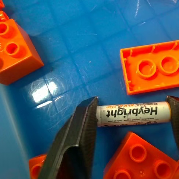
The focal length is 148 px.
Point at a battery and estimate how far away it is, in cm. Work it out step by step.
Location: (133, 115)
Edge pixels: (133, 103), (134, 124)
Apparent size = sqrt((134 - 133)^2 + (124 - 103)^2) = 21 px
True size: about 1.4 cm
Depth = focal length * true size / apparent size = 148 * 1.4 / 21 = 9.9 cm
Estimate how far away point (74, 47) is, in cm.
11.9
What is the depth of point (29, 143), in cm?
10.2
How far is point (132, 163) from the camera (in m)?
0.09
